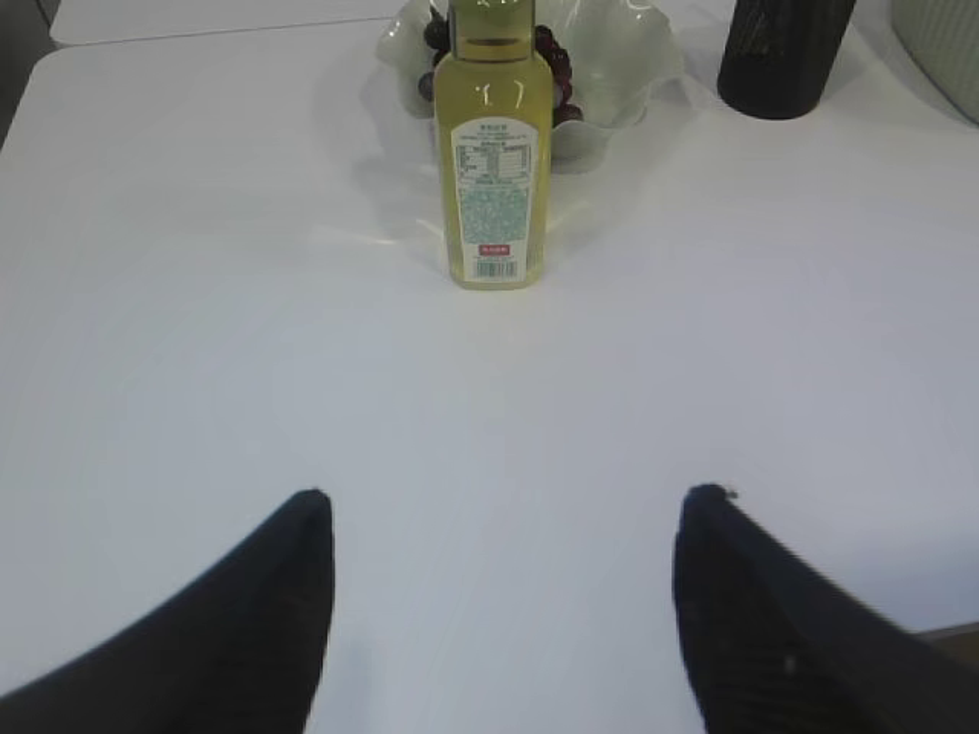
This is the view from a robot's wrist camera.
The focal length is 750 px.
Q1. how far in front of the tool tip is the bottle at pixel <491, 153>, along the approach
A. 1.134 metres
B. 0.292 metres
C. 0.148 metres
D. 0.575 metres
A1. B.

